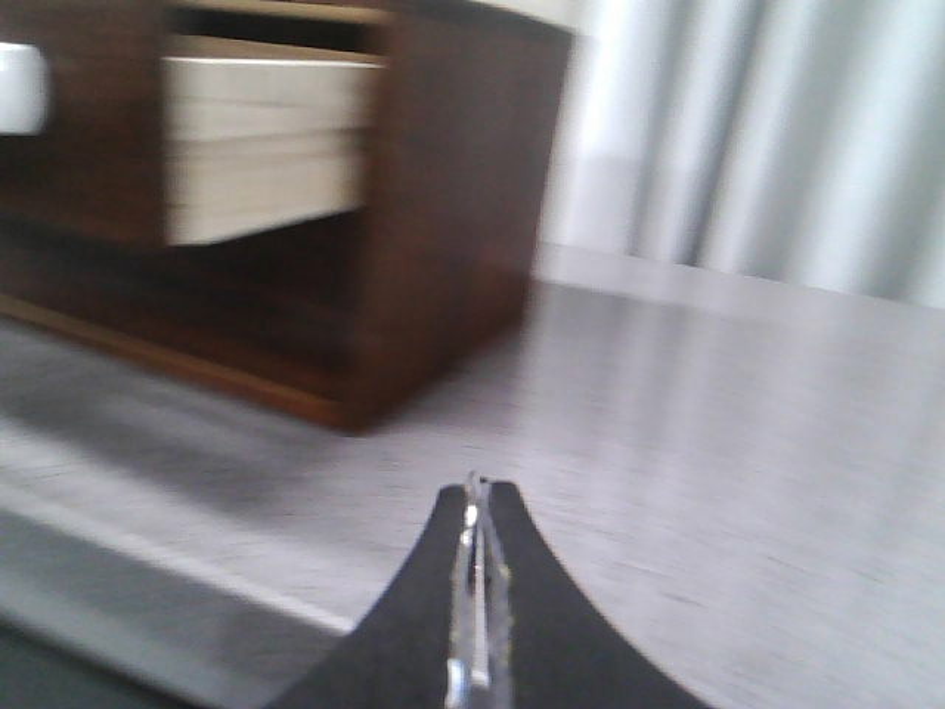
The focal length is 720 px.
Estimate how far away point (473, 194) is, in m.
0.44
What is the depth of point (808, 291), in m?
0.72
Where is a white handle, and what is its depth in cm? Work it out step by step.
Pixel: (24, 73)
Edge pixels: (25, 45), (25, 133)
Apparent size = 133 - 45 = 88 px
True size ≈ 2.8 cm
Distance = focal length · true size / apparent size = 720 · 2.8 / 88 = 22.9 cm
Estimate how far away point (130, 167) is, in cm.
24.0
